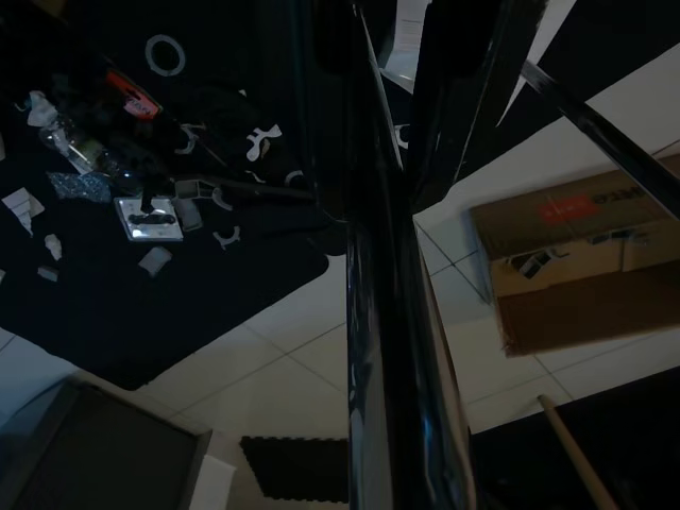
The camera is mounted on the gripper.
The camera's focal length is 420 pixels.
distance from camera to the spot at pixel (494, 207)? Around 763 mm.
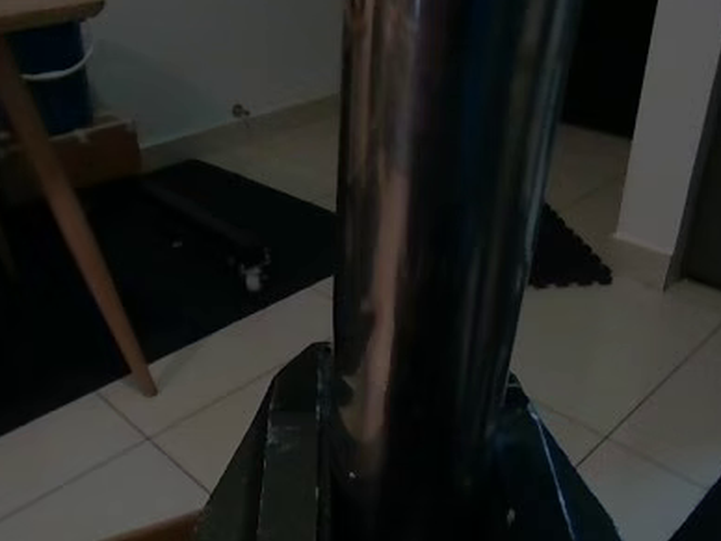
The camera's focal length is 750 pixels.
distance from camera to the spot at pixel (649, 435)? Around 1103 mm.
